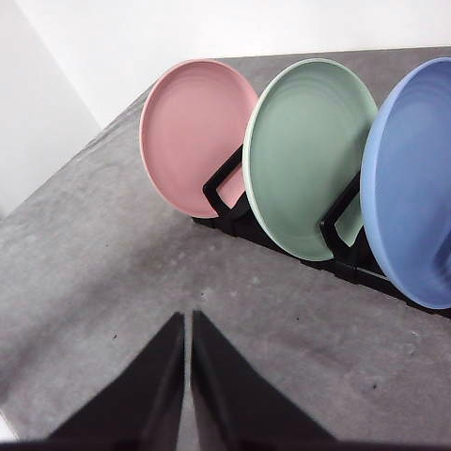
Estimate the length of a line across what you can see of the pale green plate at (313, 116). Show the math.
True size ≈ 18.6 cm
Edge pixels: (274, 241), (330, 61)
Size in the image = √((330 - 274)² + (241 - 61)²) = 189 px
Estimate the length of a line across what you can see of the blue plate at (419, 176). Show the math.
True size ≈ 18.7 cm
Edge pixels: (419, 66), (419, 303)
Size in the image = 303 - 66 = 237 px
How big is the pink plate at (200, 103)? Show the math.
True size ≈ 18.7 cm
Edge pixels: (166, 199), (215, 61)
Size in the image = √((215 - 166)² + (199 - 61)²) = 146 px
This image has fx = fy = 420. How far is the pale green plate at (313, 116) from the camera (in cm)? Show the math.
Distance from the camera = focal length × true size / size in the image = 420 × 18.6 / 189 = 41.3 cm
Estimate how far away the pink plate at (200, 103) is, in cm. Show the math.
Distance from the camera = focal length × true size / size in the image = 420 × 18.7 / 146 = 53.8 cm
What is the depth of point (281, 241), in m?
0.404
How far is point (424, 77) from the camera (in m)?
0.349
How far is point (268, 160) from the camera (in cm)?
40.0
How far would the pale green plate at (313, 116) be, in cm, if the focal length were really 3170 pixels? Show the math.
Distance from the camera = focal length × true size / size in the image = 3170 × 18.6 / 189 = 312.0 cm
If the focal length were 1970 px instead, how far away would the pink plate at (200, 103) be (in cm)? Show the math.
Distance from the camera = focal length × true size / size in the image = 1970 × 18.7 / 146 = 252.3 cm
